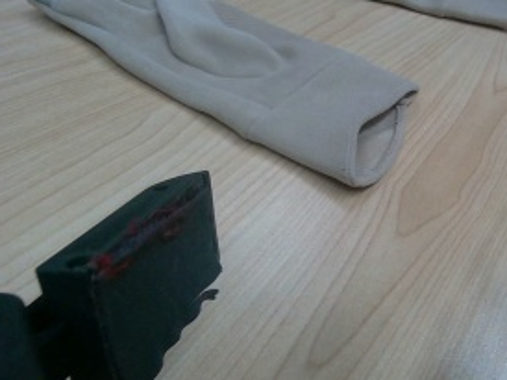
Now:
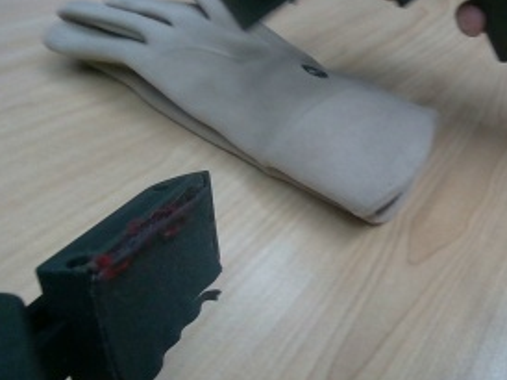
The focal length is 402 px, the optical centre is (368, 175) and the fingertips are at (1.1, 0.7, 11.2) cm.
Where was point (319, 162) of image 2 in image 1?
[306, 136]
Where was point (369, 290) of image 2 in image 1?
[355, 261]
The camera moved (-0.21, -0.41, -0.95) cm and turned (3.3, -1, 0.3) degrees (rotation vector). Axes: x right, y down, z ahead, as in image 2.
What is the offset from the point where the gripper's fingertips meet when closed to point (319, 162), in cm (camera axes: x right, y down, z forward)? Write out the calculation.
In image 1: (306, 136)
Lens distortion: small
Without the rotation = (306, 136) rotated by (-3.3, 1, -0.3) degrees = (313, 160)
Disparity in x = 313 - 319 = -6 px, too small to triangulate
Estimated depth ≈ 17.6 cm
Right of the camera = (x - centre x) * depth / focal length = (319 - 368) * 17.6 / 402 = -2.1 cm
Down from the camera = (y - centre y) * depth / focal length = (162 - 175) * 17.6 / 402 = -0.6 cm
Offset = (right, down, depth) - fingertips = (-2.1, -0.6, 17.6) - (1.1, 0.7, 11.2) = (-3.2, -1.3, 6.4) cm
Between the fingers? no
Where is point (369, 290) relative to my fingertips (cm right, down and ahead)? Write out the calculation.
In image 1: (355, 261)
Lens distortion: small
Without the rotation = (355, 261) rotated by (-3.3, 1, -0.3) degrees = (362, 286)
Disparity in x = 362 - 369 = -7 px, too small to triangulate
Estimated depth ≈ 15.2 cm
Right of the camera = (x - centre x) * depth / focal length = (369 - 368) * 15.2 / 402 = 0.0 cm
Down from the camera = (y - centre y) * depth / focal length = (290 - 175) * 15.2 / 402 = 4.3 cm
Offset = (right, down, depth) - fingertips = (0.0, 4.3, 15.2) - (1.1, 0.7, 11.2) = (-1.1, 3.6, 4.0) cm
Between the fingers? no
